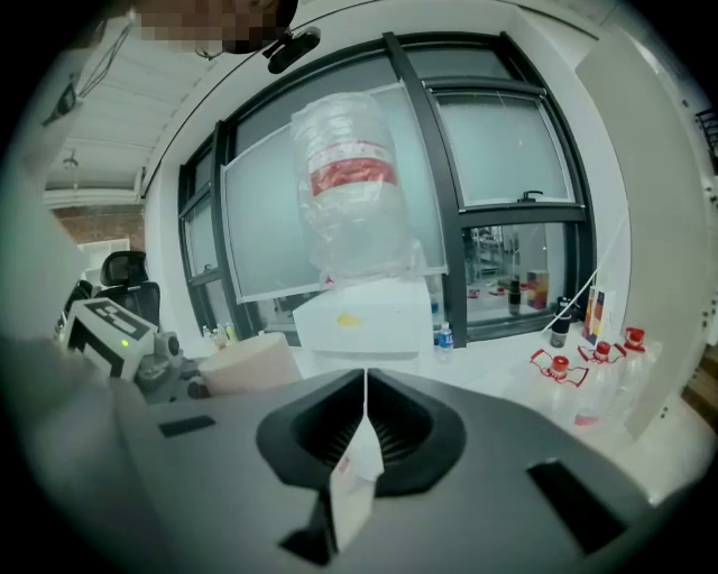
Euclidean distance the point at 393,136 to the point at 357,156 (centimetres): 75
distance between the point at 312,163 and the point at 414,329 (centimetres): 39
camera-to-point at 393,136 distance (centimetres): 74
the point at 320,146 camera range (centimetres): 29
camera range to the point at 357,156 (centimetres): 29
